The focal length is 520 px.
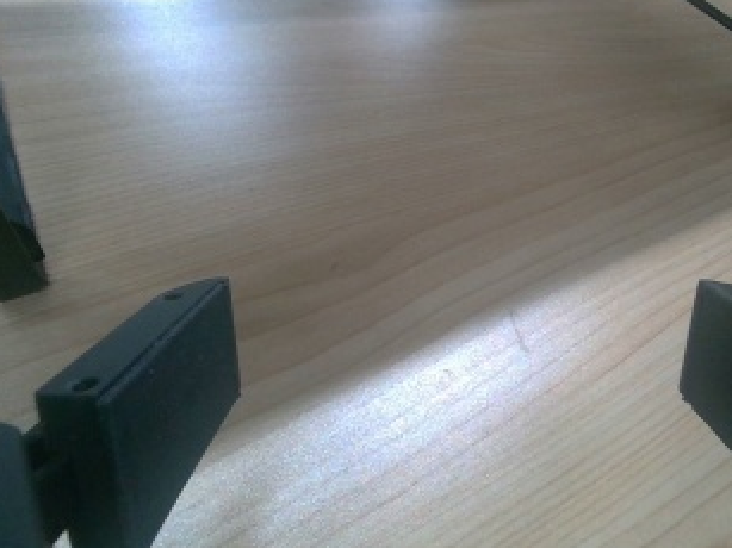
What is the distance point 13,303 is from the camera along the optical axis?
0.197 m

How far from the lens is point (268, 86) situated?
0.298 metres

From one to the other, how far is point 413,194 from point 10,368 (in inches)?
6.92

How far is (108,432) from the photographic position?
68 mm

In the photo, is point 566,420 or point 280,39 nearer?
point 566,420

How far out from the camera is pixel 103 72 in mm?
286

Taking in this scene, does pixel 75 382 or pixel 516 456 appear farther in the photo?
pixel 516 456

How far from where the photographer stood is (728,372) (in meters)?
0.083

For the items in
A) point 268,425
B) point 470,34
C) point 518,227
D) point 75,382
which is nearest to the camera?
point 75,382

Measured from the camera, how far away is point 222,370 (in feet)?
0.318

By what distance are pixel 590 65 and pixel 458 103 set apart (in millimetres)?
126

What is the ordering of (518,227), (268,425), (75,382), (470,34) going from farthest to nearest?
(470,34)
(518,227)
(268,425)
(75,382)

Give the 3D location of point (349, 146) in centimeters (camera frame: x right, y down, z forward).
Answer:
(-0.8, -6.8, 27.6)

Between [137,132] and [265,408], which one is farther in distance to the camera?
[137,132]

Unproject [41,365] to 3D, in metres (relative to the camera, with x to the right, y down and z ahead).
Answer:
(-0.108, 0.031, 0.184)

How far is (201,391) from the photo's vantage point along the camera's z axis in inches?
3.51

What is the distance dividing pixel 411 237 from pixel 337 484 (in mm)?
116

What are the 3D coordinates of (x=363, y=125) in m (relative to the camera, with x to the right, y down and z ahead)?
(-0.001, -0.083, 0.289)

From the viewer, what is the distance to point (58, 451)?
0.227 feet

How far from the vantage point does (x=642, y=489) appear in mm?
175

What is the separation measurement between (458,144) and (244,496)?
0.209 meters

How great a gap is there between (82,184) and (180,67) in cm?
10.0

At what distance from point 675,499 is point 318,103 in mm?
254
